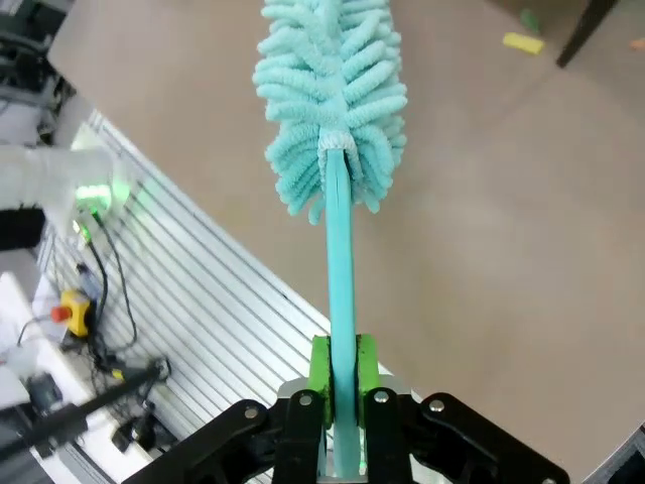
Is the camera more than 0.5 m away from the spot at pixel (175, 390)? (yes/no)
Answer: Yes
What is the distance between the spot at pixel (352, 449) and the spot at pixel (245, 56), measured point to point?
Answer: Approx. 0.447 m
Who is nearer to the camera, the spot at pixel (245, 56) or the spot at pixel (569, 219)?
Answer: The spot at pixel (569, 219)
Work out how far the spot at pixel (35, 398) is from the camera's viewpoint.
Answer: Approx. 0.654 m
